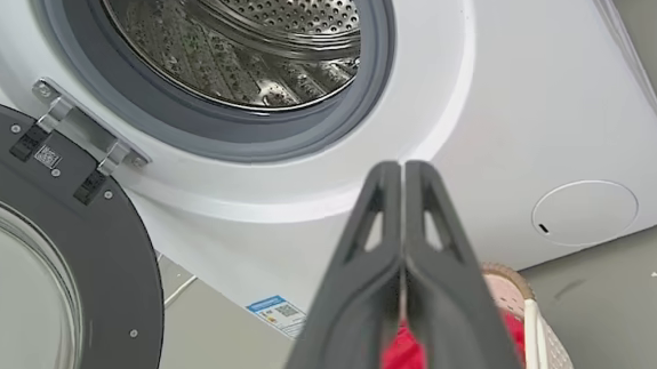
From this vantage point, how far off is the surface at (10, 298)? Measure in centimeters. about 56.5 centimeters
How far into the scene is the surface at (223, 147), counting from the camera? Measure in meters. about 0.644 meters
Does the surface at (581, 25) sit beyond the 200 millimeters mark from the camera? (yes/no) yes
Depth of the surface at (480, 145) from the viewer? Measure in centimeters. about 55.0 centimeters
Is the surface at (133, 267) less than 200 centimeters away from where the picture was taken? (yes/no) yes
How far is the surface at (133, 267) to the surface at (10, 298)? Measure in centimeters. about 11.7 centimeters
